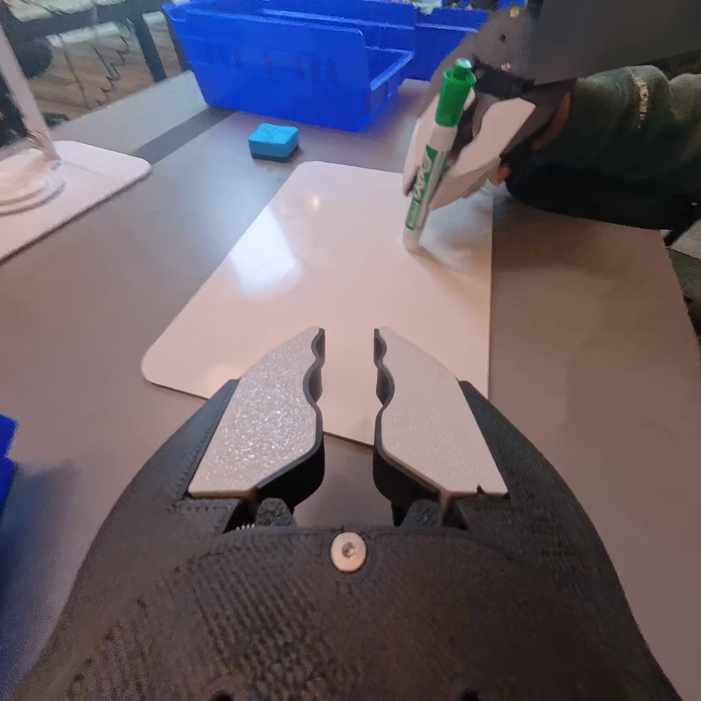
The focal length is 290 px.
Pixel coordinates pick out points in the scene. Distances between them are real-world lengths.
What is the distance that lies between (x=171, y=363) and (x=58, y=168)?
336 millimetres

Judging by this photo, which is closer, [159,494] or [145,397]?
[159,494]

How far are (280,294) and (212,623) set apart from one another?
0.217m

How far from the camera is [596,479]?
0.545 ft

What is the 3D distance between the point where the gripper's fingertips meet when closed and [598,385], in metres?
0.180

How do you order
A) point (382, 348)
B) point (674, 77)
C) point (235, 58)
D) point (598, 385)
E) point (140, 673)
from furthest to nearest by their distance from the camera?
point (235, 58) > point (674, 77) > point (598, 385) > point (382, 348) > point (140, 673)

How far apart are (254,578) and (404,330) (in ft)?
0.624

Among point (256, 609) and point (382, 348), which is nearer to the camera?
point (256, 609)

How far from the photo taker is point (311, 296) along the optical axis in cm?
23.8

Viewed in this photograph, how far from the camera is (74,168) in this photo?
1.115 feet

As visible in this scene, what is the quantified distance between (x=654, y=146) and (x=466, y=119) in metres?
0.186

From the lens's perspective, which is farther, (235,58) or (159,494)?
(235,58)

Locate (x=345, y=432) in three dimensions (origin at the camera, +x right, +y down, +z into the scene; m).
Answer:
(-0.003, 0.049, 0.176)

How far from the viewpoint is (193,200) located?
0.315 m

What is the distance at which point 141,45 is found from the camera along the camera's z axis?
165.3 cm

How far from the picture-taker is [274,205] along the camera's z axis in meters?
0.310

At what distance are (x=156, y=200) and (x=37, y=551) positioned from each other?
1.028 feet

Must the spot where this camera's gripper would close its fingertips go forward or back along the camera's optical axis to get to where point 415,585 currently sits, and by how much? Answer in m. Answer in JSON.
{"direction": "back", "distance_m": 0.098}

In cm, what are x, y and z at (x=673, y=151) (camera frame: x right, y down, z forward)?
(28.9, -17.8, 26.4)

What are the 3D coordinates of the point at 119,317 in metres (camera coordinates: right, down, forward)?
(-0.175, -0.025, 0.224)

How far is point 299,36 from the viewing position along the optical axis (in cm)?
35.0

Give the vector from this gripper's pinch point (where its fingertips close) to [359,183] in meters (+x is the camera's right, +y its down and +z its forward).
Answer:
(0.011, -0.183, 0.194)

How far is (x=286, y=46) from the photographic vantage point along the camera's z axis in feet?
1.192

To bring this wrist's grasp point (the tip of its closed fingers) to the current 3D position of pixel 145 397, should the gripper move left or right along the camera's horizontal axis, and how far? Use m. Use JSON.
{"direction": "left", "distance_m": 0.130}

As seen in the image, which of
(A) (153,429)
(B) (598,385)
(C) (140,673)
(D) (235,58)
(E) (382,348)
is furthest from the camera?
(D) (235,58)

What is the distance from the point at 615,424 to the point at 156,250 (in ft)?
1.241

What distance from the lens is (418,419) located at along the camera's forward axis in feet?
0.264
